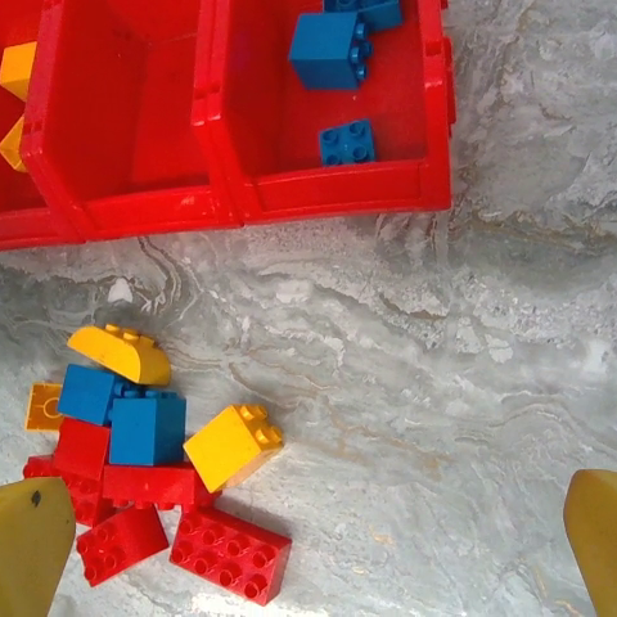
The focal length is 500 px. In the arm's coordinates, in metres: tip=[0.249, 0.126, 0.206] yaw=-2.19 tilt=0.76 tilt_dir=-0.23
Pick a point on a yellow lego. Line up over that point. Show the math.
Yellow lego: pixel (228, 450)
Spot straight below the gripper: (441, 457)
Gap right in the picture: about -0.109 m
Gap up in the picture: about 0.005 m
Picture right, in the arm's axes = (cos(yaw), sin(yaw)) = (cos(-2.19), sin(-2.19)) = (-0.580, -0.814)
Picture up, in the arm's axes = (-sin(yaw), cos(yaw)) = (0.814, -0.580)
Move = gap right * picture right + gap up * picture up = -0.109 * (-0.580, -0.814) + 0.005 * (0.814, -0.580) = (0.067, 0.086) m
Goal = tip + move = (0.249, 0.126) + (0.067, 0.086) = (0.316, 0.212) m
Distance to move = sqrt(0.067^2 + 0.086^2) = 0.109 m
Lined up before moving (within 0.02 m)? 0.109 >= 0.02, so no
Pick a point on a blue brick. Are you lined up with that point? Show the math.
Blue brick: pixel (151, 423)
Spot straight below the gripper: (441, 457)
Gap right in the picture: about -0.160 m
Gap up in the picture: about 0.021 m
Picture right, in the arm's axes = (cos(yaw), sin(yaw)) = (cos(-2.19), sin(-2.19)) = (-0.580, -0.814)
Picture up, in the arm's axes = (-sin(yaw), cos(yaw)) = (0.814, -0.580)
Move = gap right * picture right + gap up * picture up = -0.160 * (-0.580, -0.814) + 0.021 * (0.814, -0.580) = (0.110, 0.118) m
Goal = tip + move = (0.249, 0.126) + (0.110, 0.118) = (0.359, 0.244) m
Distance to move = sqrt(0.110^2 + 0.118^2) = 0.161 m
Lined up (within 0.02 m)? 0.161 >= 0.02, so no
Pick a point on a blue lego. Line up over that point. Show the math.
Blue lego: pixel (330, 50)
Spot straight below the gripper: (441, 457)
Gap right in the picture: about -0.041 m
Gap up in the picture: about 0.233 m
Picture right, in the arm's axes = (cos(yaw), sin(yaw)) = (cos(-2.19), sin(-2.19)) = (-0.580, -0.814)
Picture up, in the arm's axes = (-sin(yaw), cos(yaw)) = (0.814, -0.580)
Move = gap right * picture right + gap up * picture up = -0.041 * (-0.580, -0.814) + 0.233 * (0.814, -0.580) = (0.213, -0.102) m
Goal = tip + move = (0.249, 0.126) + (0.213, -0.102) = (0.462, 0.024) m
Distance to move = sqrt(0.213^2 + (-0.102)^2) = 0.236 m
Lined up before moving (within 0.02 m)? 0.236 >= 0.02, so no
